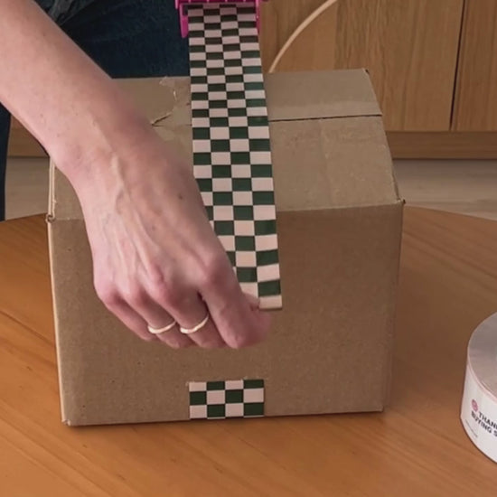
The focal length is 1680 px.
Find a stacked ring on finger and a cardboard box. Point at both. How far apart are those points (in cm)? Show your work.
Stacked ring on finger: pixel (162, 329), depth ≈ 102.3 cm
Cardboard box: pixel (312, 260), depth ≈ 118.2 cm
Difference across the image ≈ 10.5 cm
Depth difference = 118.2 - 102.3 = 15.9 cm
Distance = √(difference across the image² + depth difference²) = √(10.5² + 15.9²) = 19.1 cm
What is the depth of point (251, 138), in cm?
118.3
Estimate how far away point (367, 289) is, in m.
1.199
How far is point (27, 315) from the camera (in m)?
1.349
